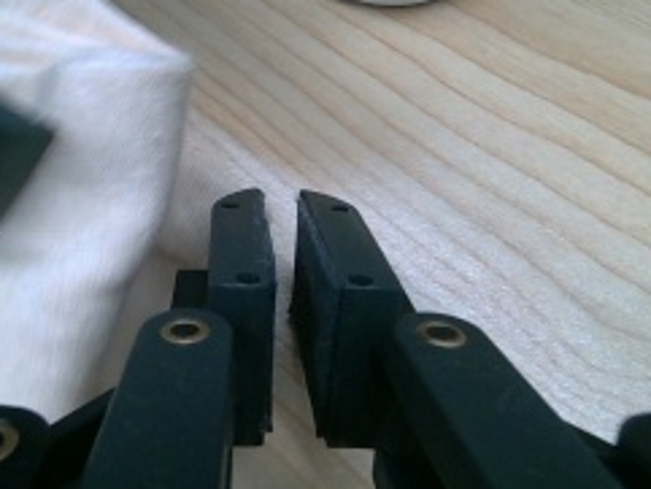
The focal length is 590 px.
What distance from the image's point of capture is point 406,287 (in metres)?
0.114

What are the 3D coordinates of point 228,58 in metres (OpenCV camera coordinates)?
(-0.023, -0.044, 0.135)

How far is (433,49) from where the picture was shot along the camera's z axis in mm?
138

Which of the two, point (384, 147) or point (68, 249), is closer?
point (68, 249)

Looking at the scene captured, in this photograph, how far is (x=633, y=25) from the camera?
0.144 meters

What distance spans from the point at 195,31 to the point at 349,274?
0.296 feet

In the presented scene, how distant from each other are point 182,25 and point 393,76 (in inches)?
2.06

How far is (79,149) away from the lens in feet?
0.246

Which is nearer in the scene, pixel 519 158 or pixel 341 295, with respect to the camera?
pixel 341 295

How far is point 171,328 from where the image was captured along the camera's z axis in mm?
67

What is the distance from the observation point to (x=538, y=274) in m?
0.117

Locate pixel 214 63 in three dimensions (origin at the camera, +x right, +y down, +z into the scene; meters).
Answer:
(-0.026, -0.042, 0.134)

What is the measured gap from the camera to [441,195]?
12.3cm

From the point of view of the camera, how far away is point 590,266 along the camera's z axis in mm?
118

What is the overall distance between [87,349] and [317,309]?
31 mm

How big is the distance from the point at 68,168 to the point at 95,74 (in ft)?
0.044

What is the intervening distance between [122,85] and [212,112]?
0.178ft

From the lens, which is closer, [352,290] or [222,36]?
[352,290]

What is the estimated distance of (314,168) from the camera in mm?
123

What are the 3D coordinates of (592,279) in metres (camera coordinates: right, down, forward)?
(0.048, 0.006, 0.117)

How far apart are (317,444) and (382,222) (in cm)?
4.4
